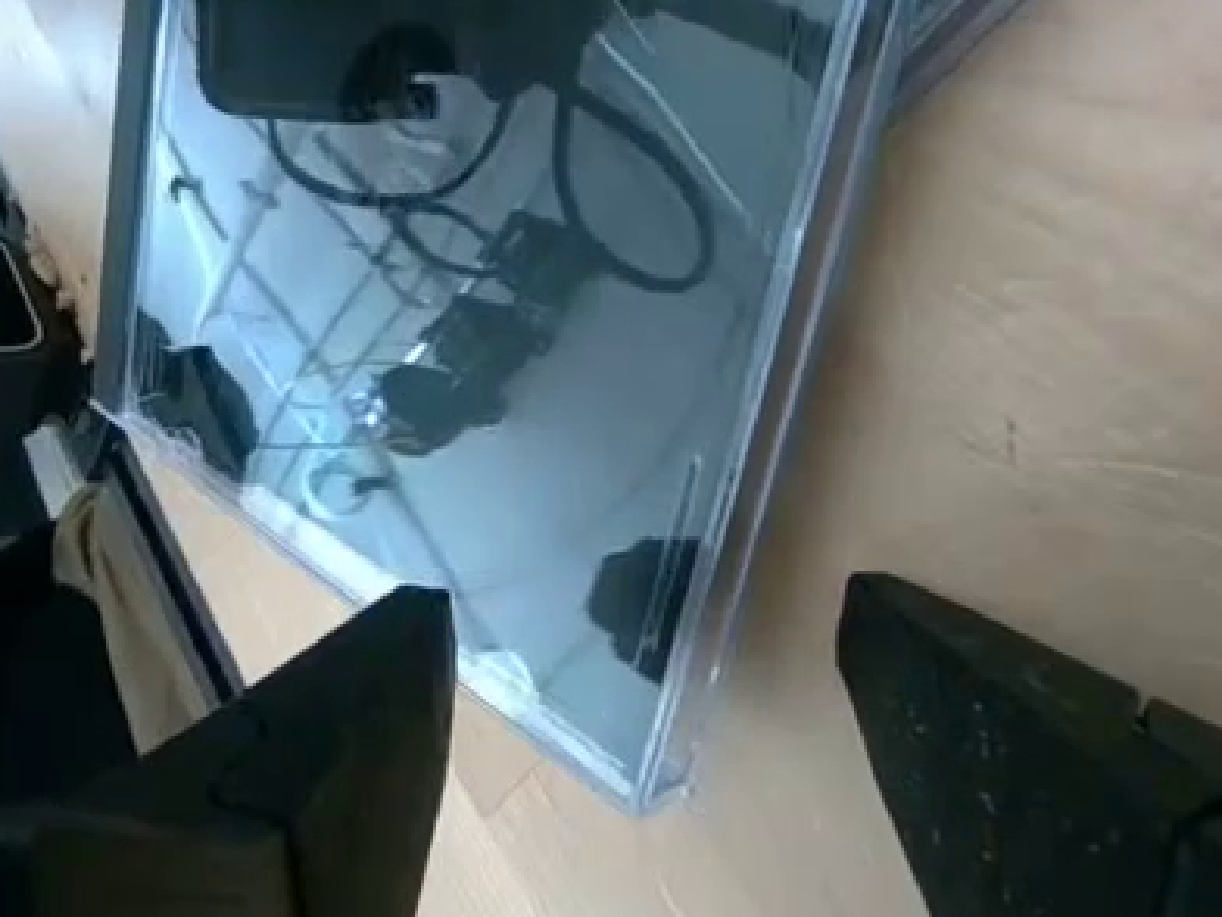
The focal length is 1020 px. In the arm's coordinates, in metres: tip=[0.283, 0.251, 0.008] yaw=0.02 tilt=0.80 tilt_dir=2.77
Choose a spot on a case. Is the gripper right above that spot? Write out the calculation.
Case: at (509, 85)
Going straight down, the gripper lands at: (711, 593)
Offset right in the picture ≈ -0.031 m
Offset up in the picture ≈ 0.062 m
Picture right, in the arm's axes = (cos(yaw), sin(yaw)) = (cos(0.02), sin(0.02)) = (1.000, 0.020)
Picture up, in the arm's axes = (-sin(yaw), cos(yaw)) = (-0.020, 1.000)
Move = offset right · picture right + offset up · picture up = -0.031 · (1.000, 0.020) + 0.062 · (-0.020, 1.000) = (-0.032, 0.061) m
Goal = tip + move = (0.283, 0.251) + (-0.032, 0.061) = (0.251, 0.312) m
Distance to move = √((-0.032)² + 0.061²) = 0.069 m
Lined up (within 0.02 m)? 0.069 ≥ 0.02, so no
